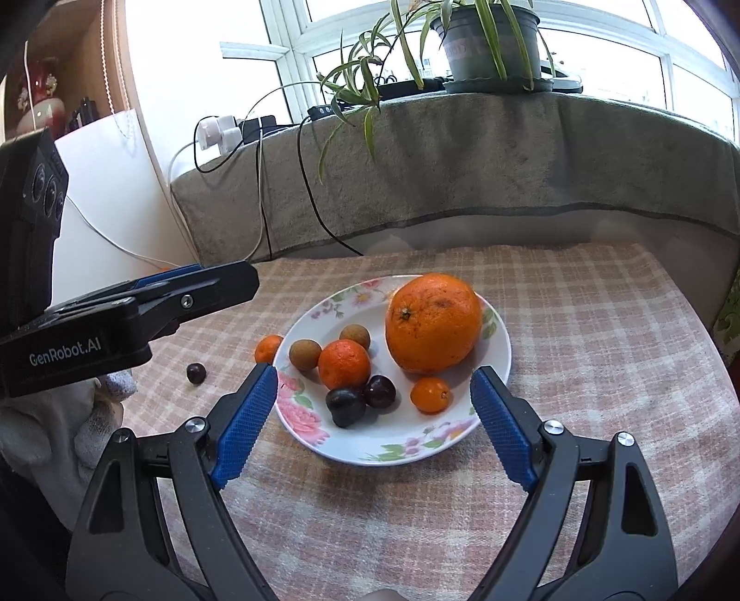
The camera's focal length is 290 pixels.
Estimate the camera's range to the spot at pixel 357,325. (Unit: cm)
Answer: 23.6 centimeters.
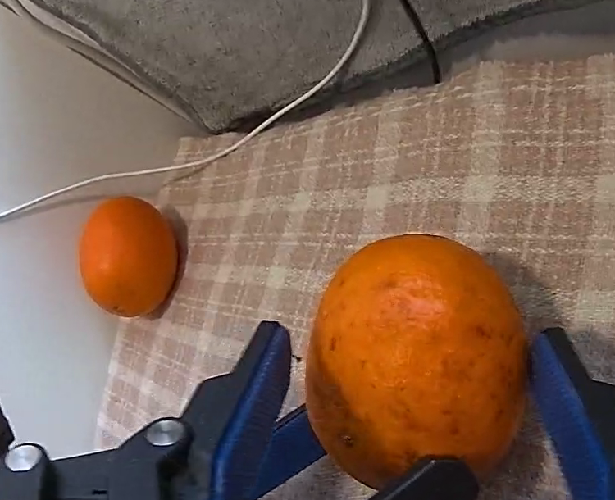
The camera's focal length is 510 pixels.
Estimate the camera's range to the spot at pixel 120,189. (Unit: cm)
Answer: 34.3 centimeters.
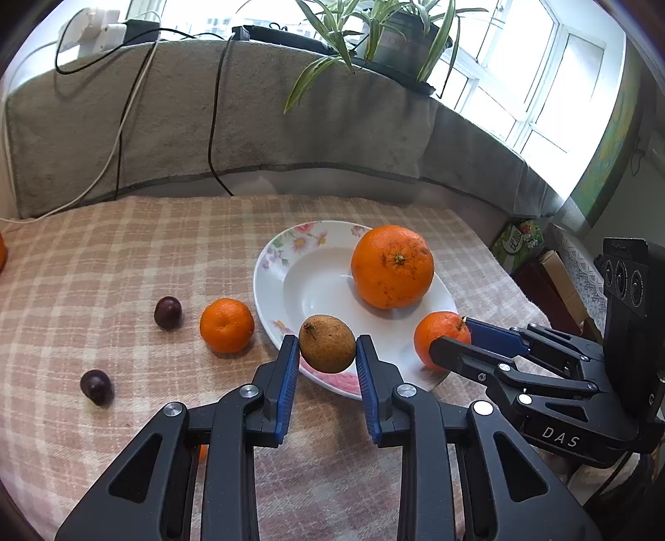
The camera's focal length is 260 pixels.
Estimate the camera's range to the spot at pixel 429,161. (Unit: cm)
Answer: 38.7 centimeters.
